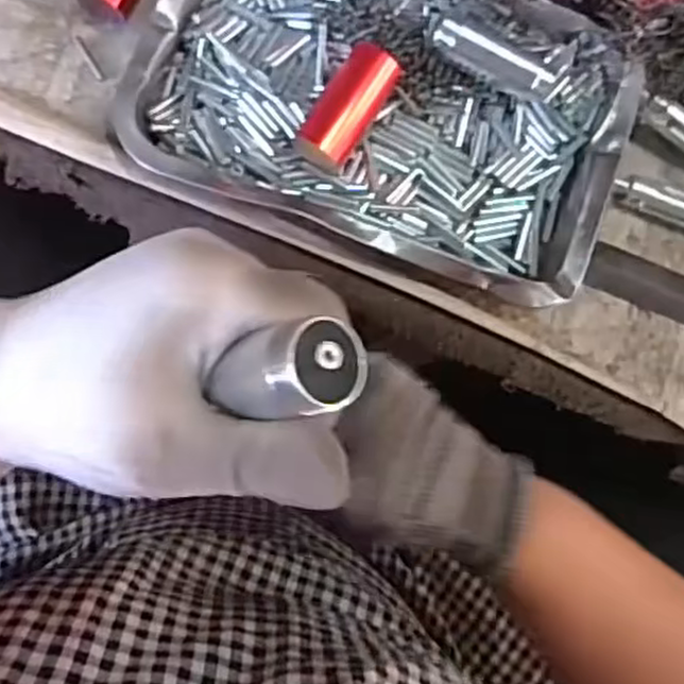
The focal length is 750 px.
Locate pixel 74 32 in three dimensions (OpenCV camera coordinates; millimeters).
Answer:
(-147, -170, 401)

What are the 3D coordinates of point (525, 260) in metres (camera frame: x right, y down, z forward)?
(0.099, -0.045, 0.420)

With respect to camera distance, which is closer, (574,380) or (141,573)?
(141,573)

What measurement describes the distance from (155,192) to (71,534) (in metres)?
0.236

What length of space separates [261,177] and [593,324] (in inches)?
8.01

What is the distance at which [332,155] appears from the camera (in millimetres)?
380

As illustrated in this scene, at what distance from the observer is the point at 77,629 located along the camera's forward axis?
0.268 meters

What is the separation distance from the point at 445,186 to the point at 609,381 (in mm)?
140

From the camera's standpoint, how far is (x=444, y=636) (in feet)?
1.685

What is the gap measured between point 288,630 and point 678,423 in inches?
9.96

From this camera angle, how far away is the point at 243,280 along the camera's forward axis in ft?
0.693

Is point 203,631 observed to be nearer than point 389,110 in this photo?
Yes

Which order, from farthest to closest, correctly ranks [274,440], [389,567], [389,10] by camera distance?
1. [389,567]
2. [389,10]
3. [274,440]

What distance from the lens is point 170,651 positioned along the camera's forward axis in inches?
10.86

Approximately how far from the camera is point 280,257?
409mm

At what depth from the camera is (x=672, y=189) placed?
0.449m

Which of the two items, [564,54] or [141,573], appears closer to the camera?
[141,573]

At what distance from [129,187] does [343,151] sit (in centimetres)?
11.6

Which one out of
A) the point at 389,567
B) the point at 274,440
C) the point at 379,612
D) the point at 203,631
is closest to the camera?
the point at 274,440

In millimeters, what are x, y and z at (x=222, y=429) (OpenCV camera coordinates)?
(-33, 24, 207)

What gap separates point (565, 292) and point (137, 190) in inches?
9.19

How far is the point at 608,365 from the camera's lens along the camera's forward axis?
43.5 cm

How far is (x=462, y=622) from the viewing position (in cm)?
53.8
